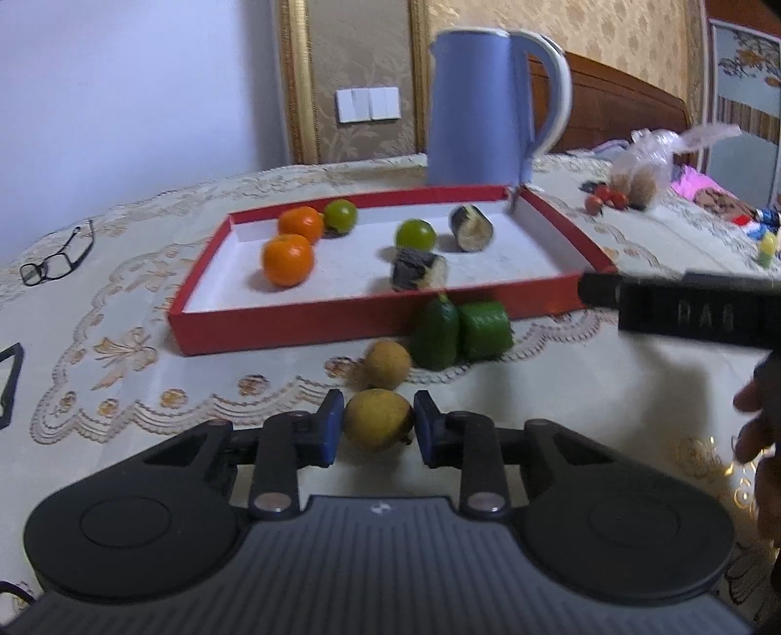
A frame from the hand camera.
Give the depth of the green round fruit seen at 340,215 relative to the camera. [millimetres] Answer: Estimated at 340 mm.
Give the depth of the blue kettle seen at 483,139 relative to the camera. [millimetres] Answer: Estimated at 402 mm.
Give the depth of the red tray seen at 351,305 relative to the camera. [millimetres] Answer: Estimated at 208 mm.
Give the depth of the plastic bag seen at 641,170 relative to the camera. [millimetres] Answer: Estimated at 386 mm.
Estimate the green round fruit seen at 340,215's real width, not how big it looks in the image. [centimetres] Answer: My estimate is 3.4 cm.
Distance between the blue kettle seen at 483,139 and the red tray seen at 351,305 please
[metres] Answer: Estimated: 0.318 m.
